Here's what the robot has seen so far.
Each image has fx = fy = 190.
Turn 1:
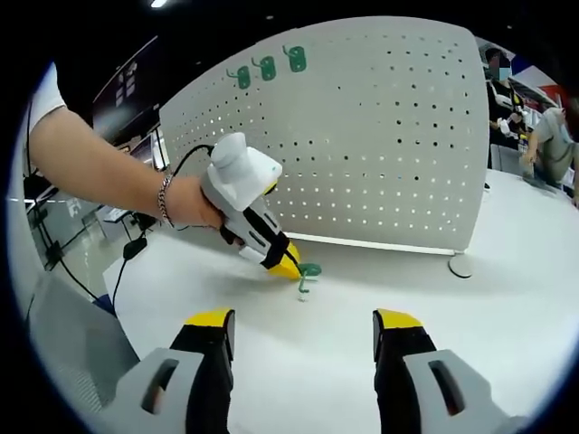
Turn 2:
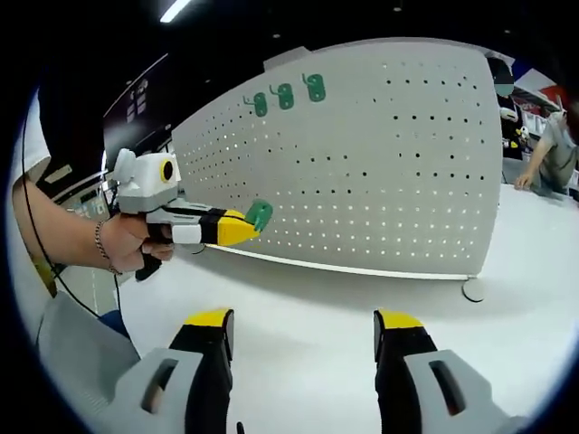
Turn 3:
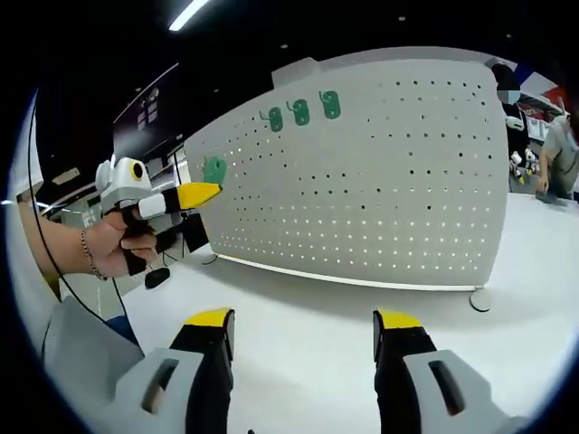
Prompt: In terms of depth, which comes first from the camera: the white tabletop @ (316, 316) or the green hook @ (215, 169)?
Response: the green hook

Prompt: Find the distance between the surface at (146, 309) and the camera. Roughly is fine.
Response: about 13 inches

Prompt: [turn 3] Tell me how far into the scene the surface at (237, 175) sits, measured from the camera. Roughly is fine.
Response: about 15 inches

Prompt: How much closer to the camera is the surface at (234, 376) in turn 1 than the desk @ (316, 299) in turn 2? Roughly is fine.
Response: 6 inches

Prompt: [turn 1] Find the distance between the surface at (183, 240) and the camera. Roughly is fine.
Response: about 18 inches

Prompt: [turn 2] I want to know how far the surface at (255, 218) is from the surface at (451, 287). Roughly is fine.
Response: about 13 inches

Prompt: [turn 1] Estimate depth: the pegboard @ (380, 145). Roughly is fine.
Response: about 9 inches

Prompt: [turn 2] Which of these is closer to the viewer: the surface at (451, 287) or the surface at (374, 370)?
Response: the surface at (374, 370)

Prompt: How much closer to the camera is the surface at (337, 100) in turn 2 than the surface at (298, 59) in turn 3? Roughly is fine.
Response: 77 inches

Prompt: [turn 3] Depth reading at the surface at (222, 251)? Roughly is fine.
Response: about 21 inches

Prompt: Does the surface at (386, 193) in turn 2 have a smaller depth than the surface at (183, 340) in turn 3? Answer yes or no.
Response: no

